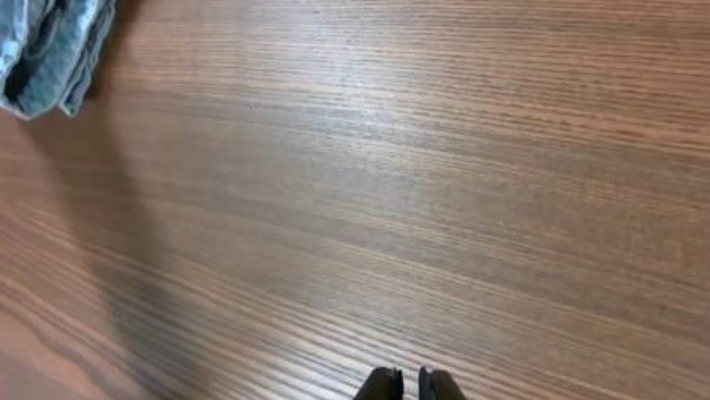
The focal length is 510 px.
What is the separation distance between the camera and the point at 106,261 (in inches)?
17.16

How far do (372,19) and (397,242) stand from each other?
13.1 centimetres

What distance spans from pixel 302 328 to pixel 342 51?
0.573 ft

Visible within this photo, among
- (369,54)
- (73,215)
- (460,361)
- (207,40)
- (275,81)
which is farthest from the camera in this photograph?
(73,215)

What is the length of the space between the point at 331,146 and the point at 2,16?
280 millimetres

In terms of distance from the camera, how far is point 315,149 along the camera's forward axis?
12.78 inches

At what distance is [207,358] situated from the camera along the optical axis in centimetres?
37.8

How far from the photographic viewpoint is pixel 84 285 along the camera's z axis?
452mm

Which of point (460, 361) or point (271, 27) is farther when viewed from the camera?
point (271, 27)

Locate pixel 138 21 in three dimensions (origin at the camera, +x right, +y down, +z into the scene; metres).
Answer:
(-0.163, -0.136, 0.409)

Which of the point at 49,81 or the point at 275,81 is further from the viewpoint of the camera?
the point at 49,81

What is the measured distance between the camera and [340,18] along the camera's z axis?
31.3 cm

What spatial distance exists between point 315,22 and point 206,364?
0.816 ft

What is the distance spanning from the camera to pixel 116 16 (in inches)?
16.67

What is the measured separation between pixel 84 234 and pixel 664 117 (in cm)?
43.6

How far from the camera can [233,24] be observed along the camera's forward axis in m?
0.359

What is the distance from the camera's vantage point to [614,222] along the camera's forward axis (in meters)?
0.233

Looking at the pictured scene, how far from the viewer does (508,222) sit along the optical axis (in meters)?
0.261

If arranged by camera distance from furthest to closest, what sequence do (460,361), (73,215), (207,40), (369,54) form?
(73,215) > (207,40) > (369,54) > (460,361)

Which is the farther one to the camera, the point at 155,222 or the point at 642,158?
the point at 155,222

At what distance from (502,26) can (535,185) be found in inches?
3.34

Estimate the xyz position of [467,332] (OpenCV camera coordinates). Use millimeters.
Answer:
(62, 72, 274)

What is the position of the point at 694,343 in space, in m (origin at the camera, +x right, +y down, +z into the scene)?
(0.154, 0.066, 0.216)
